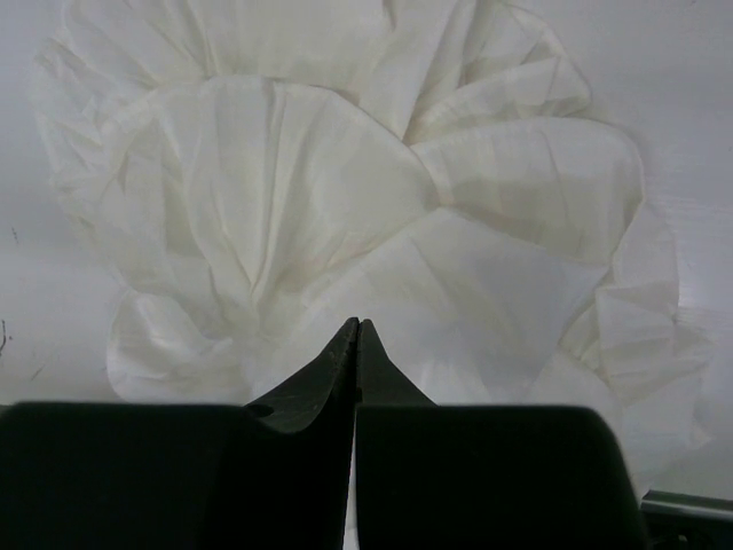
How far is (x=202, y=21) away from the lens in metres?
0.27

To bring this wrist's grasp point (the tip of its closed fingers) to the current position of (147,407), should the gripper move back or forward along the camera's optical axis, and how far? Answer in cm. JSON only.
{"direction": "back", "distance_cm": 11.4}

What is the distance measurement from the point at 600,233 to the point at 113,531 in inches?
12.04

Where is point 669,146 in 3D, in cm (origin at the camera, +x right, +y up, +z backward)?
(17.4, 7.5, -26.4)

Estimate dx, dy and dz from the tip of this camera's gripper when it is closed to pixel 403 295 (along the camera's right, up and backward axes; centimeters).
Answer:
(2.0, 0.7, -8.2)

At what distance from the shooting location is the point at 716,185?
0.882ft

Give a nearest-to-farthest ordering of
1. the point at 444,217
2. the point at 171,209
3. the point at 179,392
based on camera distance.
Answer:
the point at 444,217, the point at 171,209, the point at 179,392

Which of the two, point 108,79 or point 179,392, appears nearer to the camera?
point 108,79

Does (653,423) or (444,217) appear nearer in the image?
(444,217)

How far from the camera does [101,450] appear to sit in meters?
0.03

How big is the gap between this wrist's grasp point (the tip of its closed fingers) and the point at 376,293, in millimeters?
86

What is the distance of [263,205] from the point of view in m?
0.26

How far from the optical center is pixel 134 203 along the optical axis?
0.31 metres

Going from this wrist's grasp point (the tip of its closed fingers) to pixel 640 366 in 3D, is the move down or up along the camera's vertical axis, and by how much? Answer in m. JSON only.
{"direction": "down", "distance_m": 0.047}

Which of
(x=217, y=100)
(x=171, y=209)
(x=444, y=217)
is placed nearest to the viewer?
(x=444, y=217)

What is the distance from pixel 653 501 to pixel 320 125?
384mm

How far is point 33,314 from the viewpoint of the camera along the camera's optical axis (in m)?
0.36

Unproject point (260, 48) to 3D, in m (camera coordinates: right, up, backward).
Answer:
(-0.070, 0.135, -0.270)

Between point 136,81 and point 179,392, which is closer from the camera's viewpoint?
point 136,81

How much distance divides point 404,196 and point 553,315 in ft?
0.32

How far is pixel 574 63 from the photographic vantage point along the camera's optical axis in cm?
25.5

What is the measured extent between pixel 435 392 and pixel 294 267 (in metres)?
0.11

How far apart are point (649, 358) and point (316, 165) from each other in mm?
262

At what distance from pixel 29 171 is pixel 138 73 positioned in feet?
0.38

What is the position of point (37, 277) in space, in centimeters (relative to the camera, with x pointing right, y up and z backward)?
(-26.6, -0.5, -34.8)

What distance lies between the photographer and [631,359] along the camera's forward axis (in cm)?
31.3

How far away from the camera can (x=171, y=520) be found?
0.03 meters
